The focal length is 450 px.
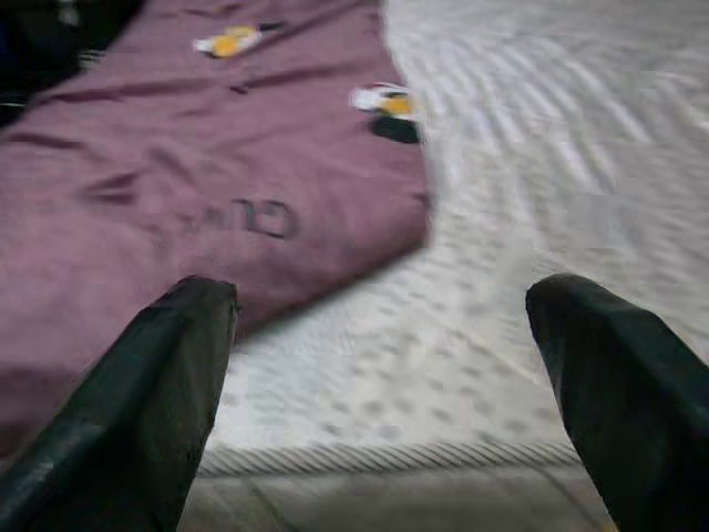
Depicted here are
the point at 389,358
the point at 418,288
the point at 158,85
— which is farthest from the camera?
the point at 158,85

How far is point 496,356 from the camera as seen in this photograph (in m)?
0.26

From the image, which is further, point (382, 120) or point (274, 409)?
point (382, 120)

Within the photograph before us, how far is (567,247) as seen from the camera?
324 mm

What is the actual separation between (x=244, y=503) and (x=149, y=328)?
0.18 m

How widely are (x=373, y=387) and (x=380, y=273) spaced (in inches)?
3.52

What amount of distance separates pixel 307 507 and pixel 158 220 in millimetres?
175

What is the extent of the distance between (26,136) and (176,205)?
0.791 ft

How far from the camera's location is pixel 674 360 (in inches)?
2.49

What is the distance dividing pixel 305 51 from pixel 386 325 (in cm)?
43.9

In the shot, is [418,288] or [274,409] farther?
[418,288]

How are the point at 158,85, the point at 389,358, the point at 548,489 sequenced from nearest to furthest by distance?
the point at 548,489 → the point at 389,358 → the point at 158,85

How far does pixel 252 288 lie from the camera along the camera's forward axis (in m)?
0.25

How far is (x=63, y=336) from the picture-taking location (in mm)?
212

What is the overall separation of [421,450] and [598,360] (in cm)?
16.2

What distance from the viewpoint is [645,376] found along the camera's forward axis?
0.06 m

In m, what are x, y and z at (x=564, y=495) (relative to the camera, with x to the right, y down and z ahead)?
(0.098, 0.109, 0.210)

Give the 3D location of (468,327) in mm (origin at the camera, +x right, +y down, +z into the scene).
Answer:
(69, 40, 273)

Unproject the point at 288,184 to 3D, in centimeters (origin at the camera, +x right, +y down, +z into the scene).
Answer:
(-4.1, -4.8, 28.4)

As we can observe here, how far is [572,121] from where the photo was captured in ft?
1.53

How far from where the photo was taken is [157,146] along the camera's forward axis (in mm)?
346

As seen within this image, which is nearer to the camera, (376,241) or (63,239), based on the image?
(63,239)

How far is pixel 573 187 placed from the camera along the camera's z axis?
1.244 feet
